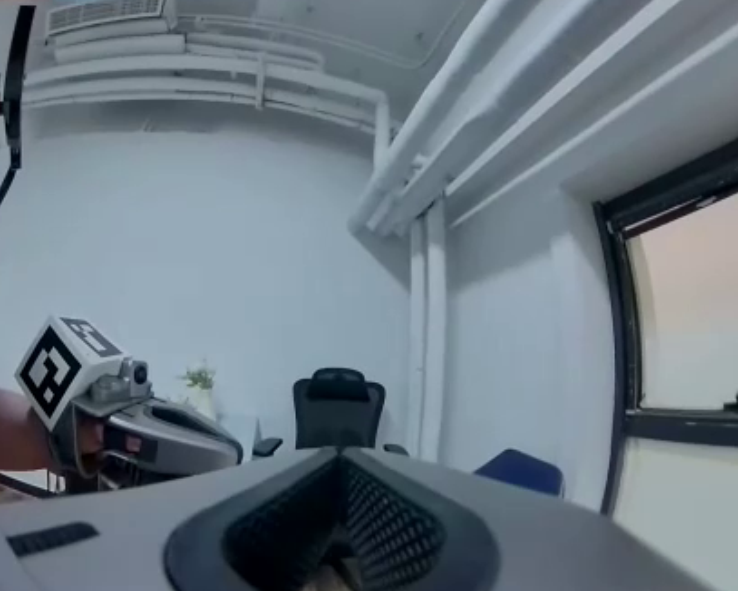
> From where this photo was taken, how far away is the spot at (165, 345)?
The camera is 1.33 m from the spot at (165, 345).
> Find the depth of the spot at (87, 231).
Around 1.27 m.
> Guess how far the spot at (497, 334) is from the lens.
Around 1.22 m.
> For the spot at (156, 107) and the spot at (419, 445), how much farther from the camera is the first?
Roughly 0.34 m farther from the camera.
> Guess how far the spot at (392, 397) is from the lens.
Roughly 1.75 m.
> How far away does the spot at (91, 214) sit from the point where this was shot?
Its depth is about 1.30 m.
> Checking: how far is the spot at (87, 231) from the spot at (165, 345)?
roughly 1.02 m
